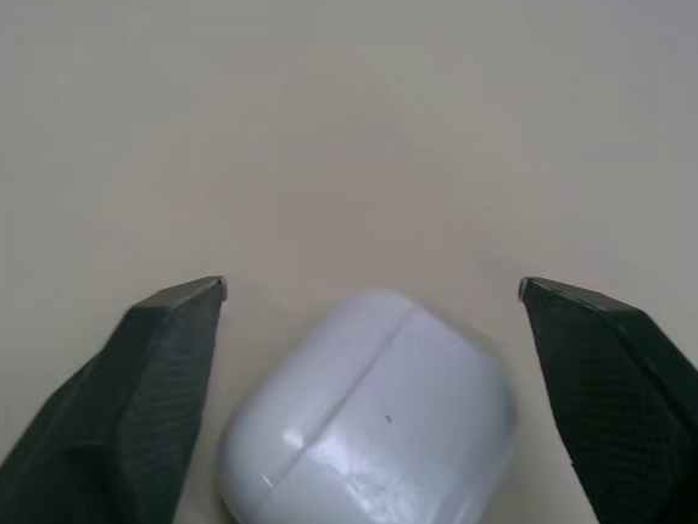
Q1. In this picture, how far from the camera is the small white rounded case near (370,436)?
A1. 0.080 m

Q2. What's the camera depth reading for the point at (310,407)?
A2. 0.081 m

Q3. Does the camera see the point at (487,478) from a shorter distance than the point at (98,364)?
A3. nope

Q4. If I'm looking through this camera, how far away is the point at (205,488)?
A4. 0.086 m

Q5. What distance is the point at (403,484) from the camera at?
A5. 0.077 m

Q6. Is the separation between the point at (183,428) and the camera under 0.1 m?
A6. yep

